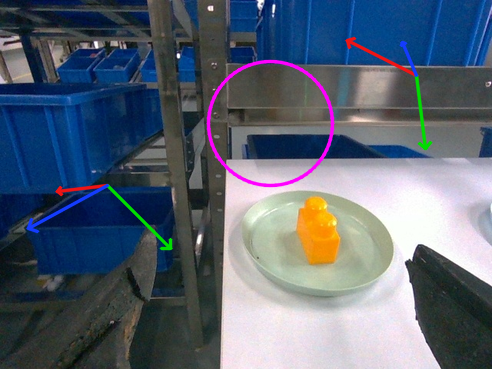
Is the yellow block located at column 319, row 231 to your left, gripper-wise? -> no
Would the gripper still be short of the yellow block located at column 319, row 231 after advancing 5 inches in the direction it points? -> yes
